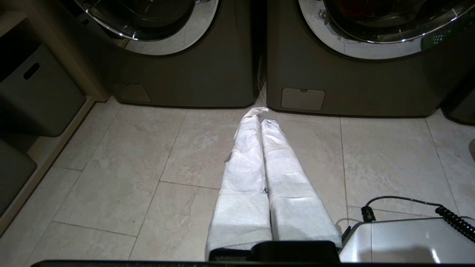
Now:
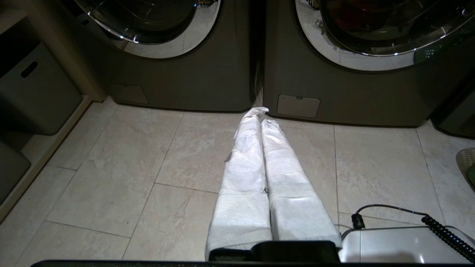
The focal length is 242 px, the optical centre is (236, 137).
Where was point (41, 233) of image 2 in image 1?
[48, 234]
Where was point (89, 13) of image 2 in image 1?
[87, 11]
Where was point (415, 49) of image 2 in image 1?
[423, 35]
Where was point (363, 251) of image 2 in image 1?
[374, 245]
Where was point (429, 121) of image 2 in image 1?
[439, 110]
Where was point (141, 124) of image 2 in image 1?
[144, 123]
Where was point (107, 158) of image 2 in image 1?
[111, 158]
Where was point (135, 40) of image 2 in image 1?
[134, 37]
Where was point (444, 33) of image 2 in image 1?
[455, 15]
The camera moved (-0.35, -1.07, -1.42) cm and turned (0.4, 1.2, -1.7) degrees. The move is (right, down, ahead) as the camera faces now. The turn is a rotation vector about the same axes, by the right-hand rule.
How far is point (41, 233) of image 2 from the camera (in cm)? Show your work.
Match in image 1: (48, 234)
Lens distortion: small
With the camera's turn undone = (48, 234) rotated by (-0.4, -1.2, 1.7) degrees = (36, 232)
Shift in x = 36 - 41 = -5 px, too small to triangulate
Depth ~ 84.3 cm
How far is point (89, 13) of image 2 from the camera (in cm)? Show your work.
Match in image 1: (87, 11)
Lens distortion: small
With the camera's turn undone = (87, 11) rotated by (-0.4, -1.2, 1.7) degrees = (84, 7)
Shift in y = 7 - 13 = -6 px, too small to triangulate
Depth ~ 76.4 cm
